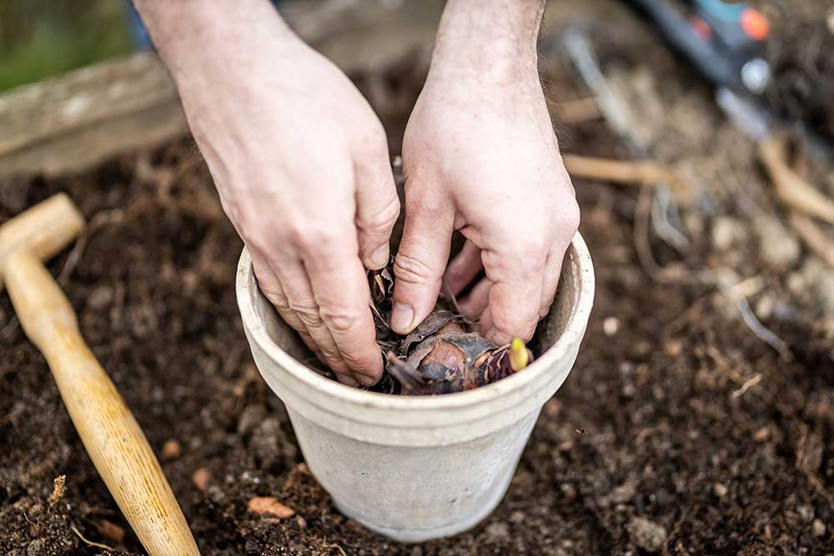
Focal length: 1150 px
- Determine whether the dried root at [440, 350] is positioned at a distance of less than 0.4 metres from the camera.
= No.
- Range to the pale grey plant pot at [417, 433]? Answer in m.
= 0.543
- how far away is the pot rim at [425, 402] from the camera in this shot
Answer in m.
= 0.532
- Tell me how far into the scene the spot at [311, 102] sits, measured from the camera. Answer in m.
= 0.525
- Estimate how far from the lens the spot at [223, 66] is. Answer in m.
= 0.527
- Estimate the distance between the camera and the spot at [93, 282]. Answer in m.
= 0.803
